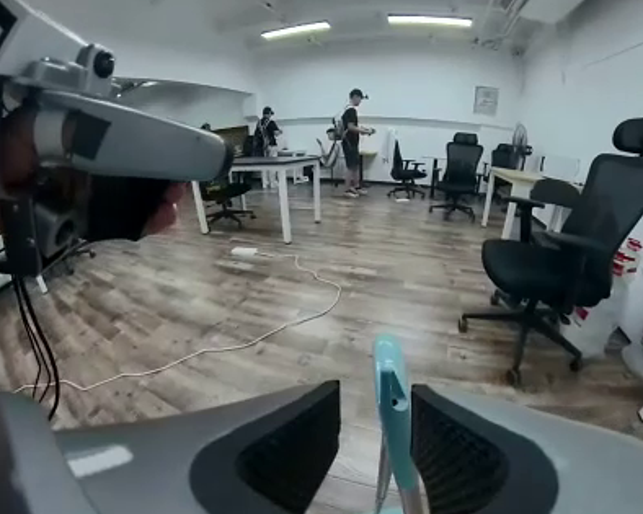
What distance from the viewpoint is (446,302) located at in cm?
137.3

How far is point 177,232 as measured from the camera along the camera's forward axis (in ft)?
9.666

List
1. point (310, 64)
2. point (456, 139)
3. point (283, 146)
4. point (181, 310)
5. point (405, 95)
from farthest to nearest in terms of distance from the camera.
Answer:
point (283, 146) → point (310, 64) → point (405, 95) → point (456, 139) → point (181, 310)

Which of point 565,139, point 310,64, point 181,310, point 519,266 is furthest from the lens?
point 310,64

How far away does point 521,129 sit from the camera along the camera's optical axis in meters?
2.639

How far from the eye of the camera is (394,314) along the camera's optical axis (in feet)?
4.393

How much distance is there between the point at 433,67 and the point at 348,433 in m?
5.449

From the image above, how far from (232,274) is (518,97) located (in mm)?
5416

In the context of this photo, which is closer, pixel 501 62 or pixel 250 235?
pixel 250 235

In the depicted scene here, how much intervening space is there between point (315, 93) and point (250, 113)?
1.693 meters

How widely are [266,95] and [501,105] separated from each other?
16.311ft

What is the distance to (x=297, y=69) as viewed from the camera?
468.0 centimetres

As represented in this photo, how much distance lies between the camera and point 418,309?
1.349 metres

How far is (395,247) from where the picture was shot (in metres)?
2.173

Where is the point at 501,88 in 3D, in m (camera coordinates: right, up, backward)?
(3.151, 3.226, -3.272)

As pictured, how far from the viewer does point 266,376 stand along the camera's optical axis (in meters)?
1.032

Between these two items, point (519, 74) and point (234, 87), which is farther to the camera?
point (234, 87)

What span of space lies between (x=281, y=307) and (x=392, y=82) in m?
4.769

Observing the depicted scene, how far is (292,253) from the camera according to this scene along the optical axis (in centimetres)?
216.2

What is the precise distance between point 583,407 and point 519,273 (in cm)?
69.0

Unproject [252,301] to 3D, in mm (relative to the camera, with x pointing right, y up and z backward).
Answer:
(-443, -274, -1560)

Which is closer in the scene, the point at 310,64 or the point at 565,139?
the point at 565,139

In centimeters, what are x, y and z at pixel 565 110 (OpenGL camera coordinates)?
(283.6, 189.1, -182.2)
